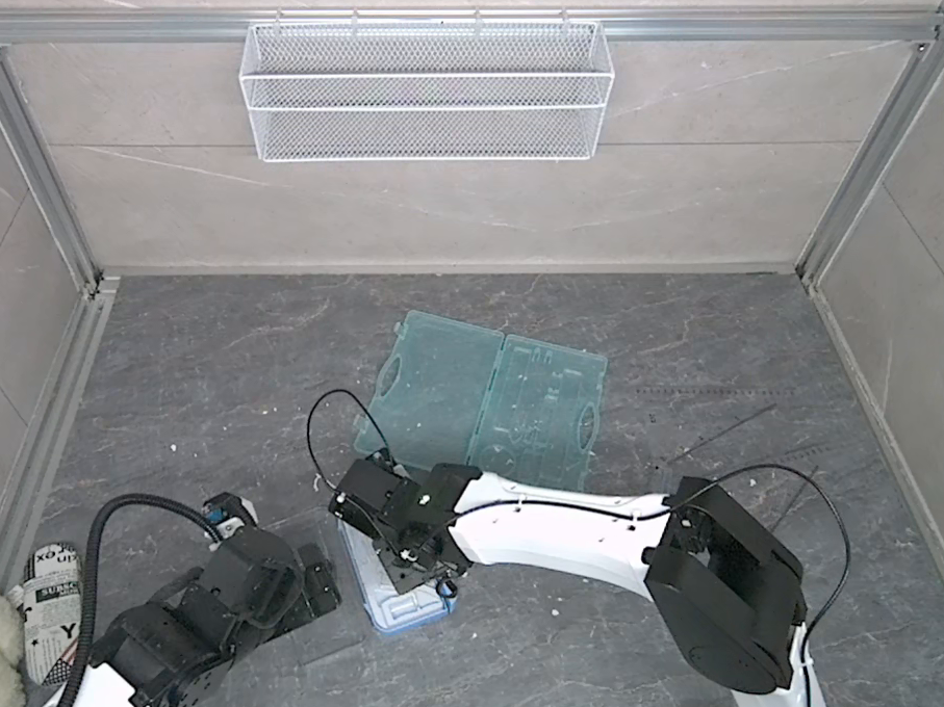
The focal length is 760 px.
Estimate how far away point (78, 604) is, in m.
0.861
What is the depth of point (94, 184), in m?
1.144
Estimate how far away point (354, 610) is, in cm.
85.2
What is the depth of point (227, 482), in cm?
99.0
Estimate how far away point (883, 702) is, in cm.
82.2
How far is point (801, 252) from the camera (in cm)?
126.0
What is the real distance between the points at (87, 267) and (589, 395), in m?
0.823
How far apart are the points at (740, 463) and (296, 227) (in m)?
0.734
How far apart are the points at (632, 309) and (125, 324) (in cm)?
78.8
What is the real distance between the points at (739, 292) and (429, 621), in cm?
72.5
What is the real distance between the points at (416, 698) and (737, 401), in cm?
59.8
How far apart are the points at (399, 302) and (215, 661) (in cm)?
69.2
